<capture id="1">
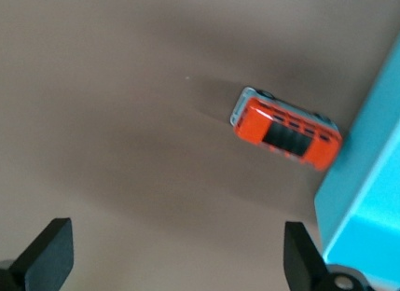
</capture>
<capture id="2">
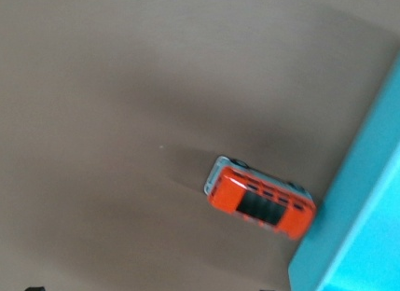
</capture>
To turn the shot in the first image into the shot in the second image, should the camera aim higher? yes
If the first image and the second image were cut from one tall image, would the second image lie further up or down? up
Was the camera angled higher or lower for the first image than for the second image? lower
